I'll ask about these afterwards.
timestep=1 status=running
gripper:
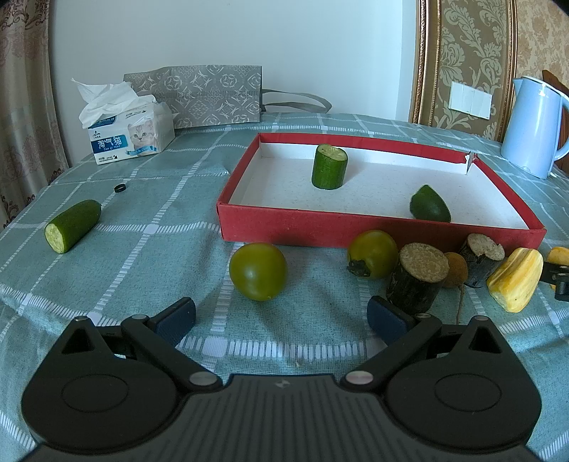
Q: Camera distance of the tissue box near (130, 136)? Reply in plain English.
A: Approximately 0.352 m.
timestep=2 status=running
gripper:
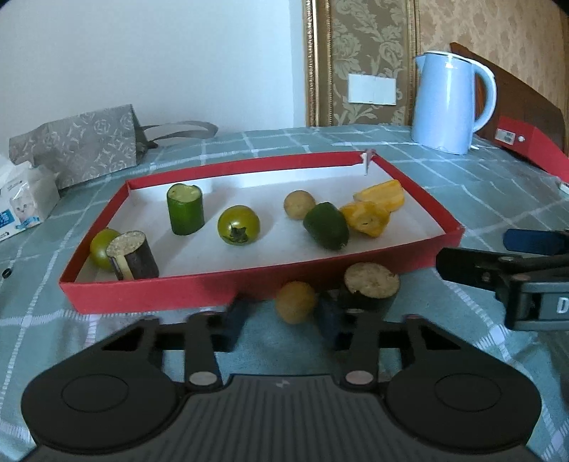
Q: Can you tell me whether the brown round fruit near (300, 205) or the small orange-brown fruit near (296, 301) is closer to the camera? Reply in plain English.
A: The small orange-brown fruit is the nearer one.
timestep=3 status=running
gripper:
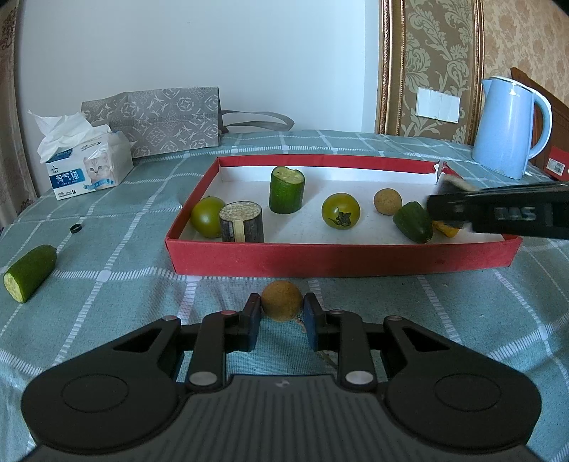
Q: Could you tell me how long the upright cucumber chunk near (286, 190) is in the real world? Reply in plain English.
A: 0.047 m, roughly.
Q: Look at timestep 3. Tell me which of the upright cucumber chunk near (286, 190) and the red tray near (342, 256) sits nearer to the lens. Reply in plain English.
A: Closer: the red tray
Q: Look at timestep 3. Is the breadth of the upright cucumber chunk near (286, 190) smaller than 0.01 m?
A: No
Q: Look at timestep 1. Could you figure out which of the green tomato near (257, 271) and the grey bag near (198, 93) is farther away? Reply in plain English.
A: I'd go with the grey bag.
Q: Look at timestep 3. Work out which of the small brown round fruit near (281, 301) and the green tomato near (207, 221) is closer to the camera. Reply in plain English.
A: The small brown round fruit is closest.
